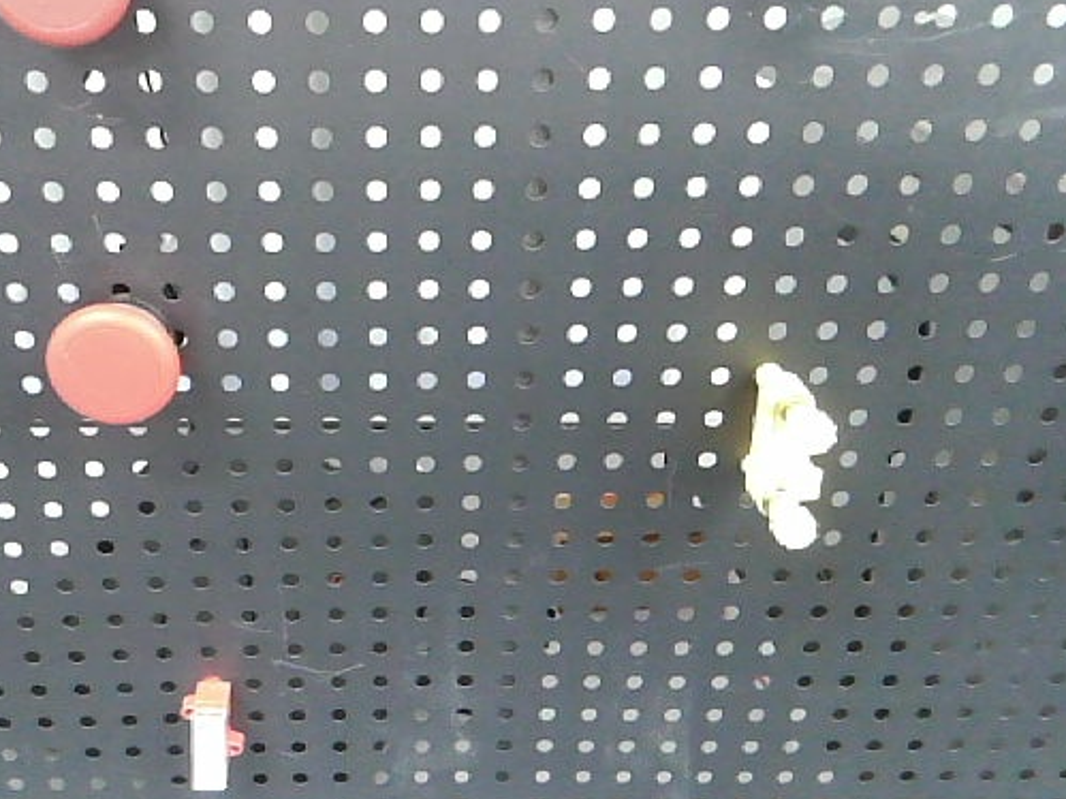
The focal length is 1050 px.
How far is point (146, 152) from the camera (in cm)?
30.5
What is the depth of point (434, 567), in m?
0.372
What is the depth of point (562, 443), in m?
0.350
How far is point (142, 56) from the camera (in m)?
0.294
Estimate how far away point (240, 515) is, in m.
0.361
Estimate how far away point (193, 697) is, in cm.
39.4
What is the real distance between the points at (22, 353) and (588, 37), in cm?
19.6
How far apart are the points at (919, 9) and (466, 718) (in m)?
0.282
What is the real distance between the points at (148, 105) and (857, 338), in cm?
23.1
